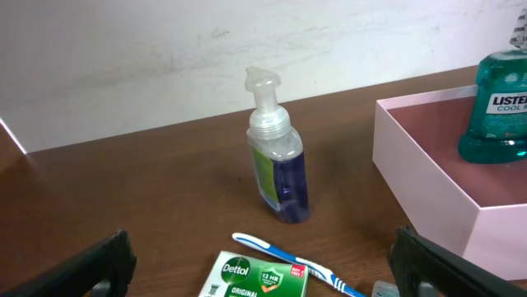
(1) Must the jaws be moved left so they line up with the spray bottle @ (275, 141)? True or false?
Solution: false
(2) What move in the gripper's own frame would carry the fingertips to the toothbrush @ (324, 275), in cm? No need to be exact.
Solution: 6 cm to the right, 14 cm down, 10 cm forward
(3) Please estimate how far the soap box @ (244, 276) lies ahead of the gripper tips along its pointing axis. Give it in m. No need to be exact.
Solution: 0.09 m
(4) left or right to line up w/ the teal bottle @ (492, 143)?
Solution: right
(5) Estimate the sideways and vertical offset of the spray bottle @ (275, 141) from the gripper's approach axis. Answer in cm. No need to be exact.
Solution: 1 cm to the right, 4 cm down
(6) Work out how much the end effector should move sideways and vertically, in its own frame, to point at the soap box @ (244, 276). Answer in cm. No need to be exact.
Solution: 2 cm to the left, 13 cm down
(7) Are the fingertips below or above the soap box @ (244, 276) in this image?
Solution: above
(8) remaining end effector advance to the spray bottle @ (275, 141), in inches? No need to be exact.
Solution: 7 in
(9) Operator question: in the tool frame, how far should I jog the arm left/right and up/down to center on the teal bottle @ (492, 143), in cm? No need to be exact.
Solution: 28 cm to the right, 6 cm down
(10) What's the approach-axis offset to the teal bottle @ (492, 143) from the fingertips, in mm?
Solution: 222 mm
